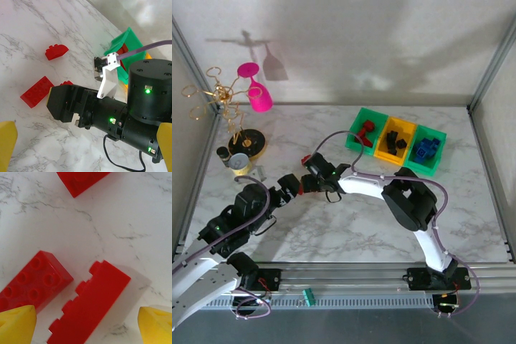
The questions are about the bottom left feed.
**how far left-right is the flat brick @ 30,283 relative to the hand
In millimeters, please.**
Left: 42 mm.

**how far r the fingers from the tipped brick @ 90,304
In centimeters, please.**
About 1.5 cm.

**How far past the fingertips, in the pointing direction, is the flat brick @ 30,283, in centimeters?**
About 1.8 cm.

